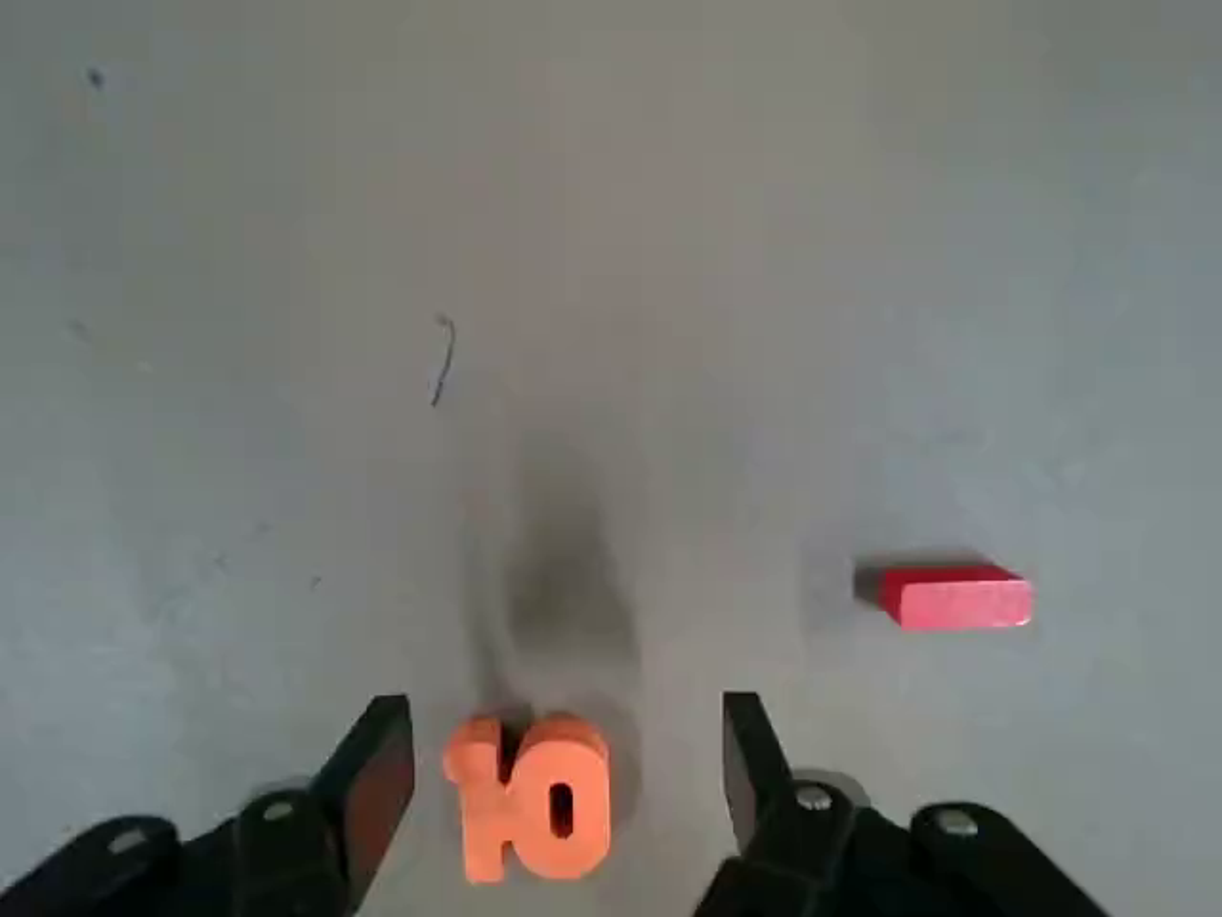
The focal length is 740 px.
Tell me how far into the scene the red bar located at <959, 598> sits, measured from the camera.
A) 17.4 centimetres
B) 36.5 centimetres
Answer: A
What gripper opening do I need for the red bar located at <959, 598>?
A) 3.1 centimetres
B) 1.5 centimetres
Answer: B
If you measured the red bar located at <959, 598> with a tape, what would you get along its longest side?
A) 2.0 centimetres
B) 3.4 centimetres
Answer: B
